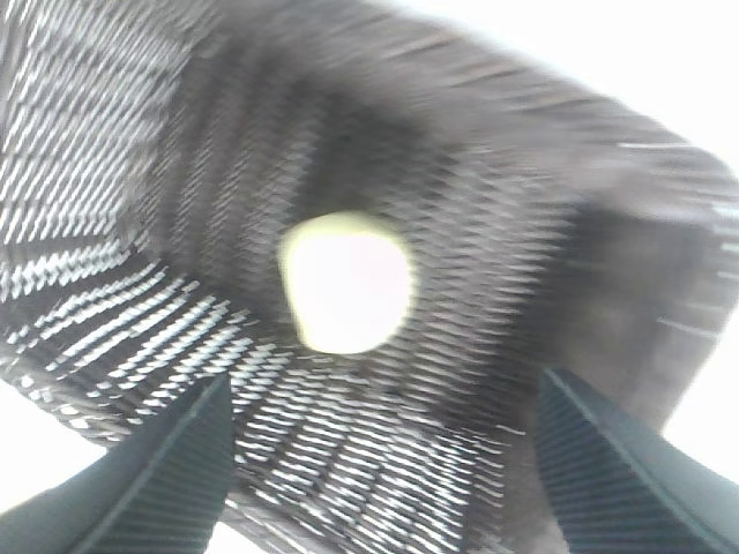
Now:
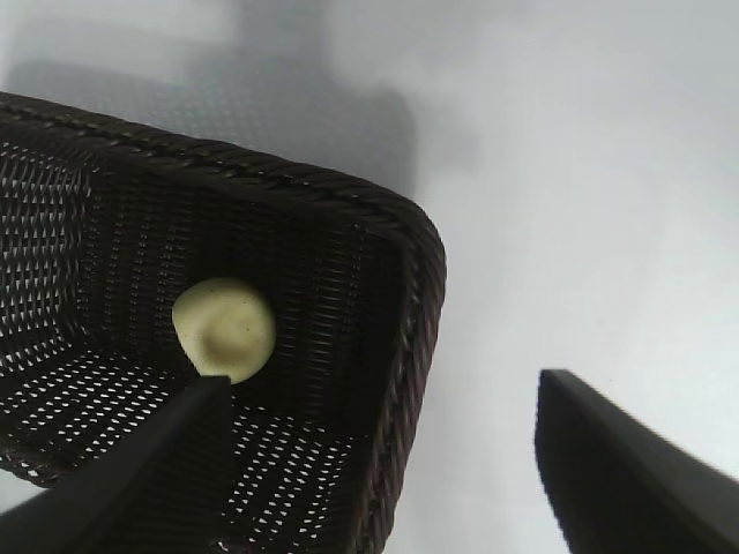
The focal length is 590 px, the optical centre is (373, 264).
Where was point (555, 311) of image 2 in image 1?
out of view
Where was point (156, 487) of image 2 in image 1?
on the gripper
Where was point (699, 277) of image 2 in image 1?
out of view
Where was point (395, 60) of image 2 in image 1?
out of view
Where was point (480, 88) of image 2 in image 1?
out of view
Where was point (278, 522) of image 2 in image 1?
out of view
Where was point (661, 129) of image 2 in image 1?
out of view
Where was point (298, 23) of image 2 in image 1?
out of view
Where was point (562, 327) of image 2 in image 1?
out of view
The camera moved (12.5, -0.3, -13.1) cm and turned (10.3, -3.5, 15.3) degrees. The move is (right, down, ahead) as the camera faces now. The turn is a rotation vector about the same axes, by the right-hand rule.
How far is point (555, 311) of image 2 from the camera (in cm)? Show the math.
Match in image 1: out of view, so can't triangulate
Depth by eye ≈ 31.4 cm
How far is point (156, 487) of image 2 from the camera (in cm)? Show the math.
Match in image 1: it moves with the camera, so can't triangulate
Depth by eye ≈ 8.4 cm
